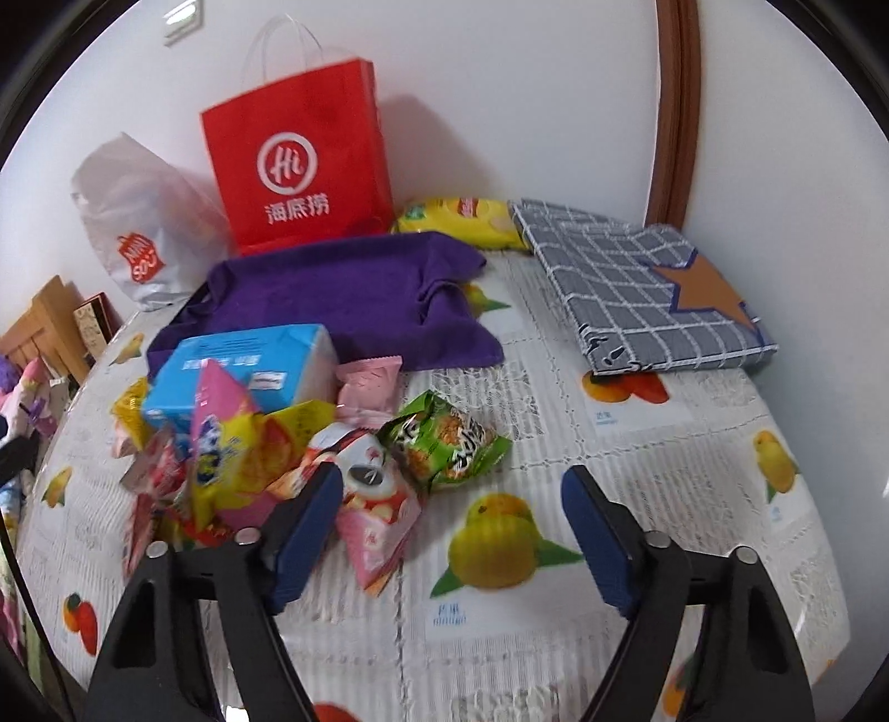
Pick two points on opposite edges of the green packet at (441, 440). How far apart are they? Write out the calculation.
Physical size: about 5.9 cm
Opposite edges: (405, 406), (478, 475)
Apparent size = sqrt((478 - 405)^2 + (475 - 406)^2) = 100 px
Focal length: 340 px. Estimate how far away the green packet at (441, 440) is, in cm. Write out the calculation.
Depth = focal length * physical size / apparent size = 340 * 5.9 / 100 = 20.1 cm
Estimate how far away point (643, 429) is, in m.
0.227
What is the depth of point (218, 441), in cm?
14.5
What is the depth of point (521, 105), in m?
0.386
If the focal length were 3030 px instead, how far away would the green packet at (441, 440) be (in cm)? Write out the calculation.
Depth = focal length * physical size / apparent size = 3030 * 5.9 / 100 = 178.8 cm
